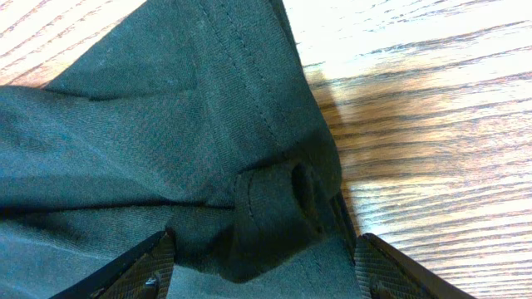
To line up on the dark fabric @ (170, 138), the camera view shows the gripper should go up.
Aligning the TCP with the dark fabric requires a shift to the left.
